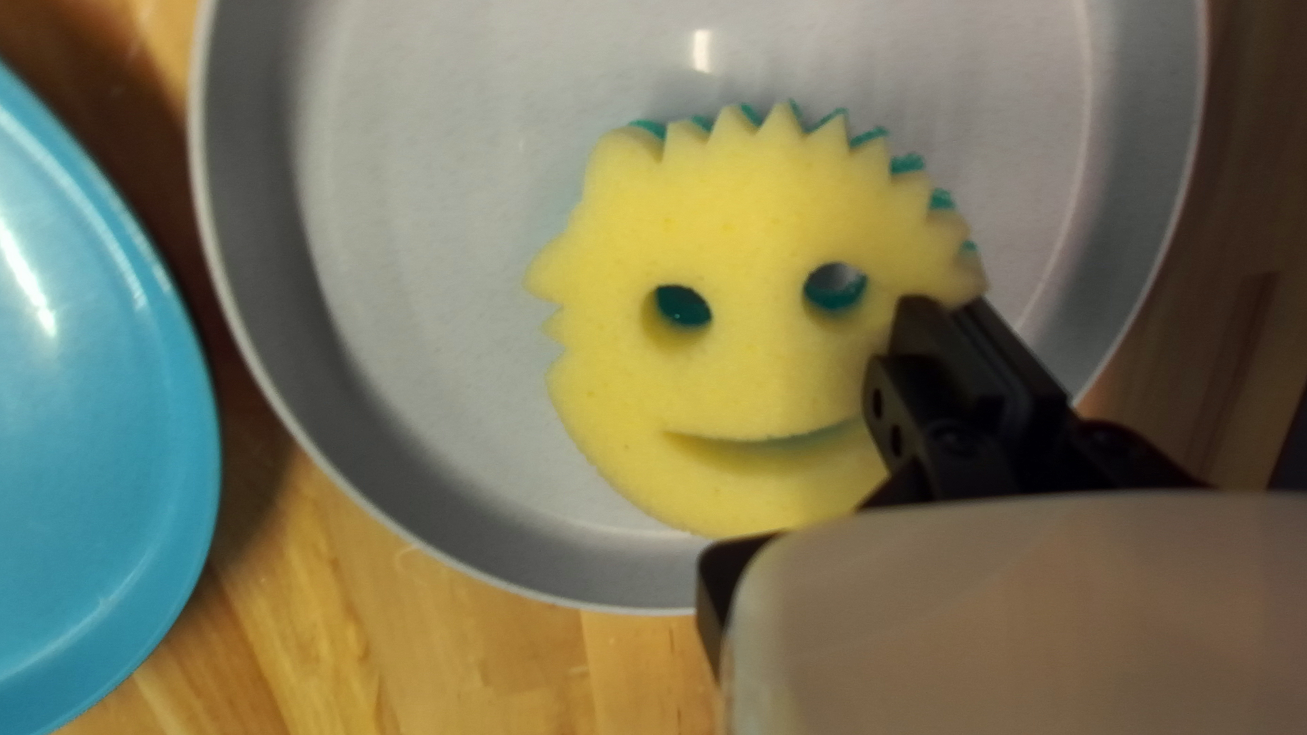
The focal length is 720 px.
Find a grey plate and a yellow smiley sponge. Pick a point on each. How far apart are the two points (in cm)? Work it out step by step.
Grey plate: at (395, 246), depth ≈ 18.4 cm
Yellow smiley sponge: at (750, 368), depth ≈ 15.8 cm
Offset across the image ≈ 9.2 cm
Depth offset = 18.4 - 15.8 = 2.6 cm
Total distance = sqrt(offset across the image^2 + depth offset^2) = sqrt(9.2^2 + 2.6^2) = 9.6 cm
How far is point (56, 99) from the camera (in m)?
0.16
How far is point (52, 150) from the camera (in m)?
0.14
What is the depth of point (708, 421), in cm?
16.4
